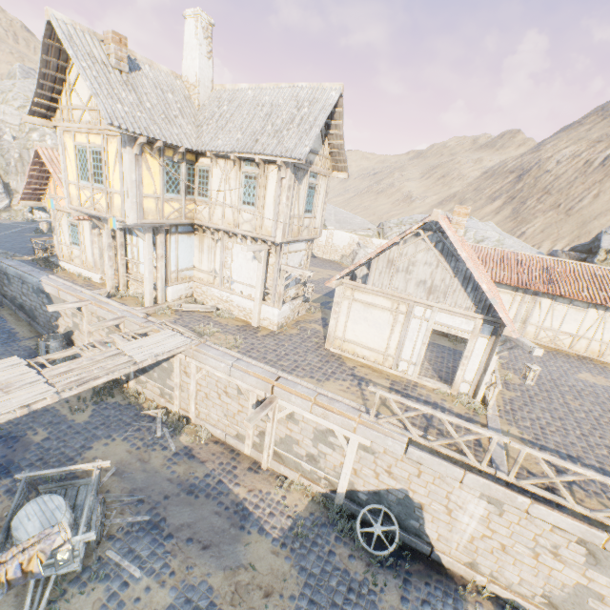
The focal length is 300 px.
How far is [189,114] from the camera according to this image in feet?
42.6

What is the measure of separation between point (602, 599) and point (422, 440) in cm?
500

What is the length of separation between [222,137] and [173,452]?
12.1 m

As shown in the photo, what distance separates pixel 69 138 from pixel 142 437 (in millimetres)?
11659

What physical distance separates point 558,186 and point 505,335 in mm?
59048

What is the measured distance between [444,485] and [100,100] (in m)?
15.0

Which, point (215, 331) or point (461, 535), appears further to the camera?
point (215, 331)

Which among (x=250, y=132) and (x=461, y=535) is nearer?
(x=461, y=535)

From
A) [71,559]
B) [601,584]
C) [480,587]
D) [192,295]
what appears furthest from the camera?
[192,295]

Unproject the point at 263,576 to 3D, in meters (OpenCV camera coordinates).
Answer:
(-1.06, 6.91, 7.78)

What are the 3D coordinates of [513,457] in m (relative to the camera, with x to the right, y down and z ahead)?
(5.73, 4.21, 8.40)

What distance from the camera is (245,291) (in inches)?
563

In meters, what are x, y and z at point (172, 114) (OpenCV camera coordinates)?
(-5.23, -7.53, 12.09)

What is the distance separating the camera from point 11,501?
8555 millimetres

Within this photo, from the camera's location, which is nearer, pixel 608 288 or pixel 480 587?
pixel 480 587

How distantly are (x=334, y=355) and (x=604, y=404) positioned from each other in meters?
10.7

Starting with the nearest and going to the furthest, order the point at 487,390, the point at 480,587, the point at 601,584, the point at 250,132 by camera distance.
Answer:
1. the point at 601,584
2. the point at 480,587
3. the point at 487,390
4. the point at 250,132

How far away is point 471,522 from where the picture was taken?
8031 mm

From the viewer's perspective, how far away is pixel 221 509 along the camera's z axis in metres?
9.21

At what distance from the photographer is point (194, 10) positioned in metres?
12.5

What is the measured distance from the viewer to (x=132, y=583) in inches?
286

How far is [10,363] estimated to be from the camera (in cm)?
863

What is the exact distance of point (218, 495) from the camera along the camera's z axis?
31.6ft
